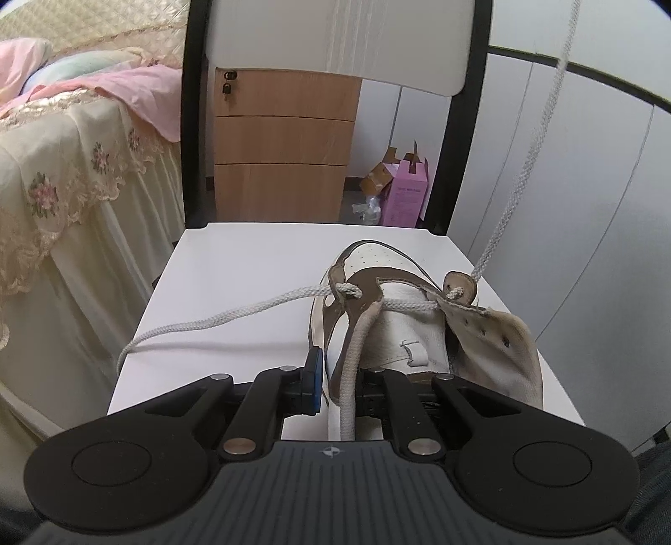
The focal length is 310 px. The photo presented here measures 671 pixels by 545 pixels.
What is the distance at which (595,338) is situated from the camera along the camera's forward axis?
0.441 m

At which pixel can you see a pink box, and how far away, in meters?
(409, 193), 1.029 meters

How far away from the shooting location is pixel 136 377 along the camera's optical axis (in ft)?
0.607

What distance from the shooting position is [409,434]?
2.50 inches

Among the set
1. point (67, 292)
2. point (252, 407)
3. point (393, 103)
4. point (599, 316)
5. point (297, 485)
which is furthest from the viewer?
point (393, 103)

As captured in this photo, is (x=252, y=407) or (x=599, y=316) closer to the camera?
(x=252, y=407)

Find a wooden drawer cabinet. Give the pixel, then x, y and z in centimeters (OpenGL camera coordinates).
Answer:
(285, 142), at (-12.9, 39.0, -82.1)

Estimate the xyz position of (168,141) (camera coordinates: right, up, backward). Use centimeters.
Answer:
(-40.1, 34.4, -64.4)

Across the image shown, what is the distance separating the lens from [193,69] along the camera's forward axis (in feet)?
0.808

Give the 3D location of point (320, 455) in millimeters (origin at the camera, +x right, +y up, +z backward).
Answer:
(-2, -36, -57)

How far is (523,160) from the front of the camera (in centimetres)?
61.7

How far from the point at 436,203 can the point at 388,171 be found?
27.71 inches

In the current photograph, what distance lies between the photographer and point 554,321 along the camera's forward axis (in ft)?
1.822

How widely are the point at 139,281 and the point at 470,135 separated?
531 mm

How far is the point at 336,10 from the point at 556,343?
2.327ft

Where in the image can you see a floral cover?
[63, 167]

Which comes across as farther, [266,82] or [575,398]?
[266,82]

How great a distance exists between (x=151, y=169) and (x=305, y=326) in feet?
1.833

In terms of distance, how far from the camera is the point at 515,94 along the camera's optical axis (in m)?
0.589

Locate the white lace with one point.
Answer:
(533, 154)

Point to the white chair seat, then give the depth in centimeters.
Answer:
(235,276), 28.7 centimeters

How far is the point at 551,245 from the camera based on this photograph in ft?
1.837
